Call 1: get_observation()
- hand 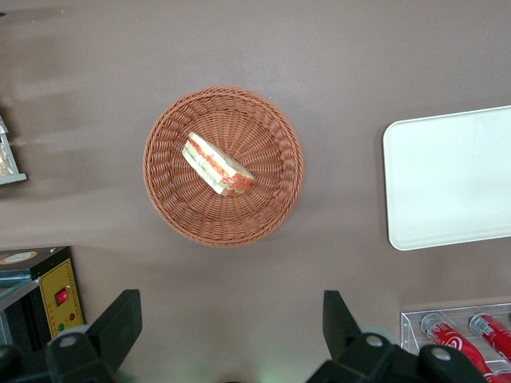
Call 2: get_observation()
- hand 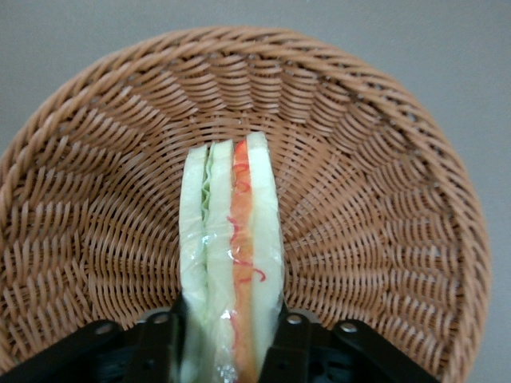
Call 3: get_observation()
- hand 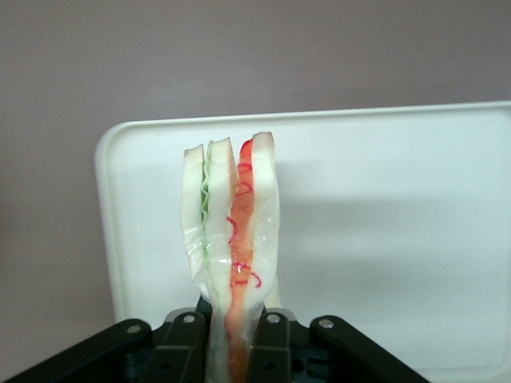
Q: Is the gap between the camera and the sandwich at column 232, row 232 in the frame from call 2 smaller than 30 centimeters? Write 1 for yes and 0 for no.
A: 1
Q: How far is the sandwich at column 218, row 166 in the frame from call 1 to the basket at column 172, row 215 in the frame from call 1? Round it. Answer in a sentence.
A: The basket at column 172, row 215 in the frame from call 1 lies at a distance from the sandwich at column 218, row 166 in the frame from call 1 of about 16 centimeters.
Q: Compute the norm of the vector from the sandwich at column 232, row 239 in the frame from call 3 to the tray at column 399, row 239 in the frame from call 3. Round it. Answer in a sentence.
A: The 3D distance between the sandwich at column 232, row 239 in the frame from call 3 and the tray at column 399, row 239 in the frame from call 3 comes to 21 centimeters.
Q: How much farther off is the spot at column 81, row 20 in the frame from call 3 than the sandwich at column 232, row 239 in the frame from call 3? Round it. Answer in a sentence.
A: The spot at column 81, row 20 in the frame from call 3 sits deeper in the scene than the sandwich at column 232, row 239 in the frame from call 3, by 13 centimeters.
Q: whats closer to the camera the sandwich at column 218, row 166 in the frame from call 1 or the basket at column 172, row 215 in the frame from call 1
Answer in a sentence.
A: Looking at the sandwich at column 218, row 166 in the frame from call 1 and the basket at column 172, row 215 in the frame from call 1, what sits nearer the lens is the sandwich.
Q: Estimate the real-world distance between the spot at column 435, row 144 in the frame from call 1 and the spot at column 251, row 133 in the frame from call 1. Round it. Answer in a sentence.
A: A string stretched from the spot at column 435, row 144 in the frame from call 1 to the spot at column 251, row 133 in the frame from call 1 would measure 36 centimeters.
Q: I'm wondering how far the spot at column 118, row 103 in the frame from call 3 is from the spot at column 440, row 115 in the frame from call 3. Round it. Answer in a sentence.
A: distance from the spot at column 440, row 115 in the frame from call 3 to the spot at column 118, row 103 in the frame from call 3 is roughly 28 centimeters
